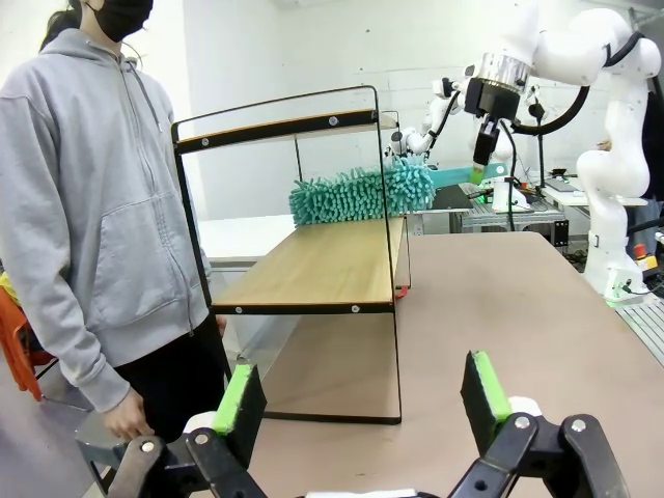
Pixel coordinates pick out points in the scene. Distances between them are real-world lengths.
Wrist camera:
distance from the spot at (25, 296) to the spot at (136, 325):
213 mm
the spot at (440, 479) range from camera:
316 mm
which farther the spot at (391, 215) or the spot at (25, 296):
The spot at (391, 215)
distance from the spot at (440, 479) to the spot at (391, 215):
482 mm
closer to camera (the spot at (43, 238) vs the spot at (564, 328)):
The spot at (43, 238)
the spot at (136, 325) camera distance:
573 mm
